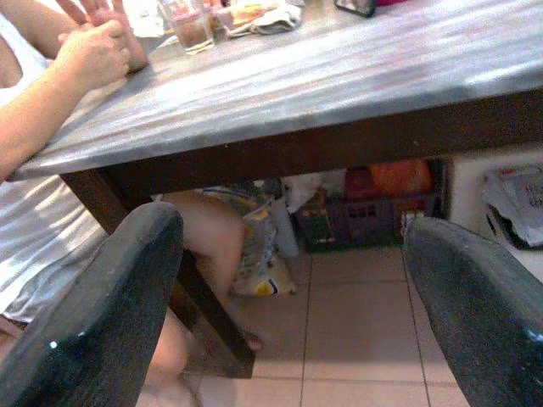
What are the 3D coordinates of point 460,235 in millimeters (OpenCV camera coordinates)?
(43, 8, 79)

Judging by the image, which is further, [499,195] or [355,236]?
[355,236]

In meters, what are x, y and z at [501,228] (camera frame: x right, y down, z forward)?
(0.494, 0.060, 0.736)

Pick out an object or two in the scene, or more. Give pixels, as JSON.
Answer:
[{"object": "small drinking glass", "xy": [191, 25]}]

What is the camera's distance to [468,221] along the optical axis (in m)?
0.940

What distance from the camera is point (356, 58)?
38.3 cm

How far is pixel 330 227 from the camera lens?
1053mm

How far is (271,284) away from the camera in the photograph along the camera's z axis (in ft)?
3.320

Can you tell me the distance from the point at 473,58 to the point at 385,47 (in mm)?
108

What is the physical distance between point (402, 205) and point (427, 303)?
93.7 cm

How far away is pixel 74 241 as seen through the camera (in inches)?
24.63

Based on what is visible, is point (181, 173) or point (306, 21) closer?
point (181, 173)

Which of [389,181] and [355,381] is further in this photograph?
[389,181]

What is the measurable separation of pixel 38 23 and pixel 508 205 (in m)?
1.018

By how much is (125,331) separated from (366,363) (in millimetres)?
894

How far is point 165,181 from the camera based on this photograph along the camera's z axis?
17.34 inches

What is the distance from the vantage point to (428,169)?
0.927 metres

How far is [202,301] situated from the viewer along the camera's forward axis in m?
0.701
